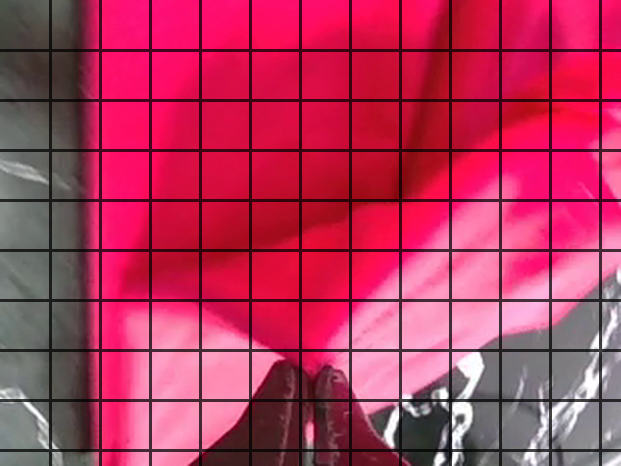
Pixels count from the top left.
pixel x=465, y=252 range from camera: 202 mm.
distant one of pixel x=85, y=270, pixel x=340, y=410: Pixel x=85, y=270.
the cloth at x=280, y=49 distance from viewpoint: 197 mm.
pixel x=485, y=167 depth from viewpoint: 199 mm.
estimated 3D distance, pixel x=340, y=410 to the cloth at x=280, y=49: 112 mm.
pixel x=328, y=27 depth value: 202 mm.
